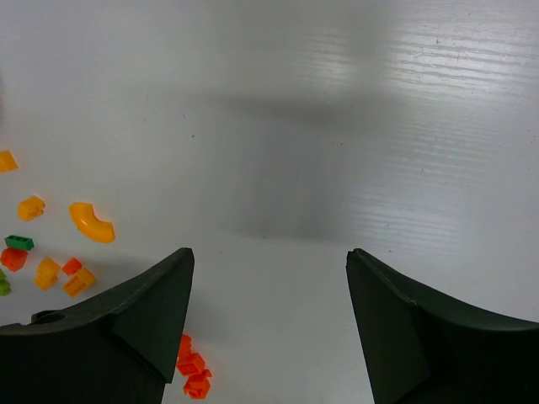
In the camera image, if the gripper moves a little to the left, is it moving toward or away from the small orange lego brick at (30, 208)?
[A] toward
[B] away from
[A]
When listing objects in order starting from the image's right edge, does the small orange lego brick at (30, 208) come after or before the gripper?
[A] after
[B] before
[A]
